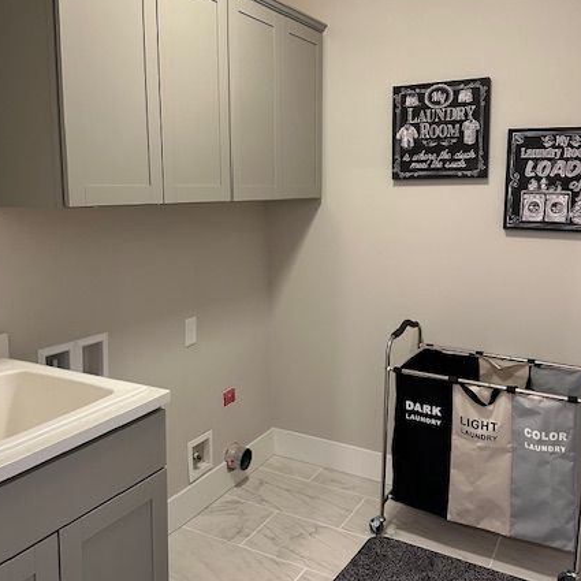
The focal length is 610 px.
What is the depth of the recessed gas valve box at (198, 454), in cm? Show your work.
Edge pixels: (211, 431), (190, 483)
Actual size ≈ 25.8 cm
Apparent size = √((211 - 190)² + (483 - 431)²) = 56 px
Distance = focal length × actual size / apparent size = 610 × 25.8 / 56 = 281.0 cm
